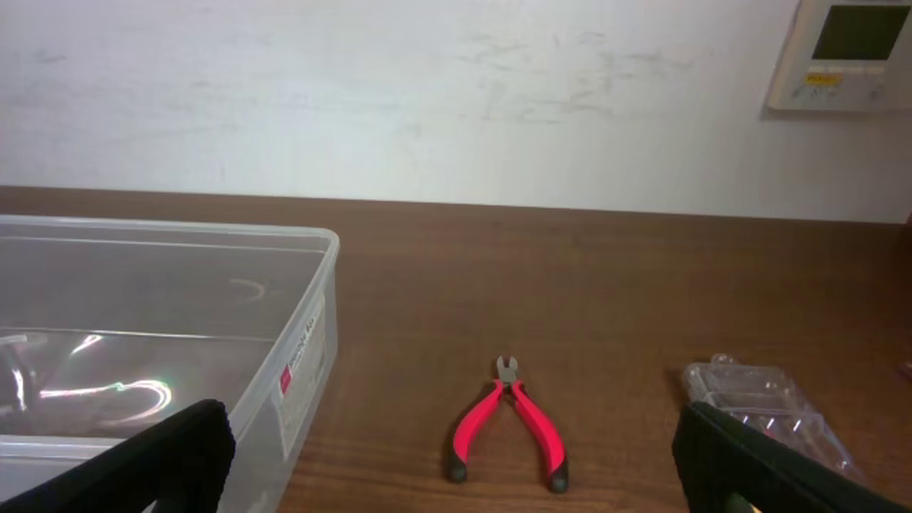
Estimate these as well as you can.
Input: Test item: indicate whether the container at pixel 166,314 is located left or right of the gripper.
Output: Left.
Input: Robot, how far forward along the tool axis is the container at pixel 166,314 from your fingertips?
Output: About 23.9 cm.
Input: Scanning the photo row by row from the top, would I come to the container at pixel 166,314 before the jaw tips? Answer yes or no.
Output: Yes.
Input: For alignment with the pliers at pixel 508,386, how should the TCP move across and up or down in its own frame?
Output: 3.9 cm right, then 15.1 cm down.
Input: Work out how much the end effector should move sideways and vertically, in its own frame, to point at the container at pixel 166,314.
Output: 22.9 cm left, then 12.3 cm down.
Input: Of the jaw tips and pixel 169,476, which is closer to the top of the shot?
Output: The jaw tips.
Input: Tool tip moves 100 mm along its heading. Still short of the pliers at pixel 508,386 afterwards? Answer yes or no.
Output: Yes.
